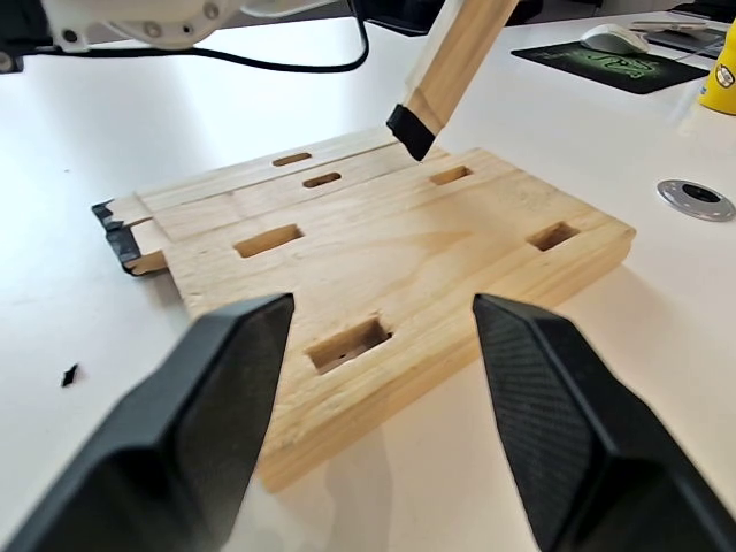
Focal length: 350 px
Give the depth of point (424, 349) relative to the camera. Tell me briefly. Seen from the camera, point (424, 349) lies at a depth of 14.3 cm.
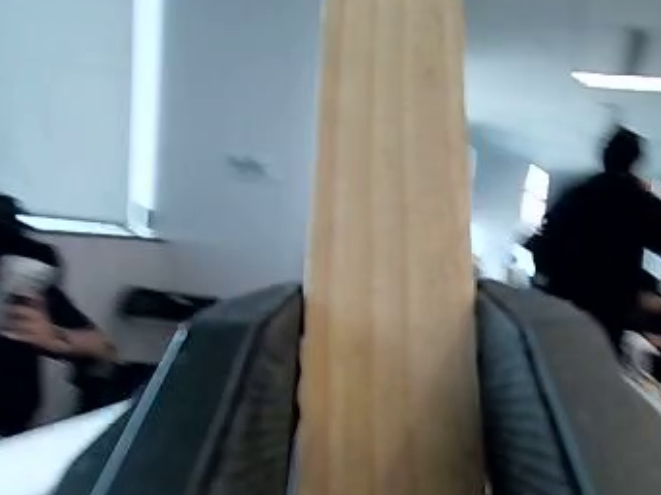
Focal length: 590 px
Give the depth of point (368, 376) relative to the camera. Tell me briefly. Seen from the camera, point (368, 376) lies at a depth of 8.5 cm.
